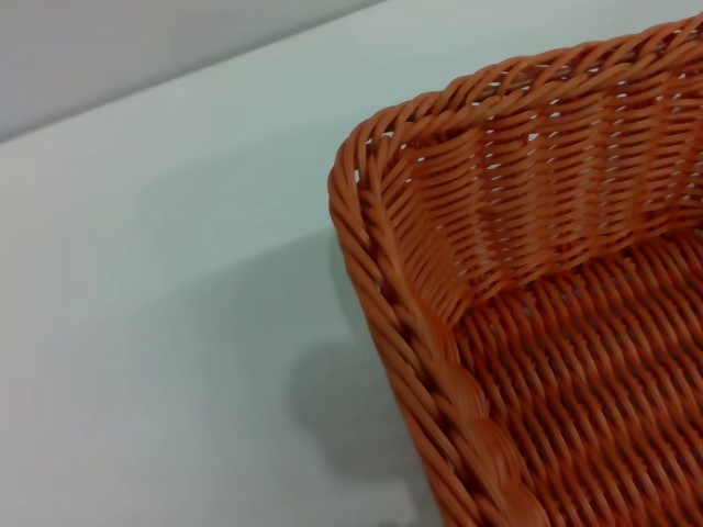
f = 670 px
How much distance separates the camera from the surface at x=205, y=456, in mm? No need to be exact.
326
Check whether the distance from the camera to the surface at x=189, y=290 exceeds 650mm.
no
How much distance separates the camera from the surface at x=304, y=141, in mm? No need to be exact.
399
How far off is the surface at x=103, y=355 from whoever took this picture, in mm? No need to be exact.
355
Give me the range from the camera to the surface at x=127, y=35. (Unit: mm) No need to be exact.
399
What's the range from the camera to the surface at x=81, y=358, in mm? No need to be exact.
355
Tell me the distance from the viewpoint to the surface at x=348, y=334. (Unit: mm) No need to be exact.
343
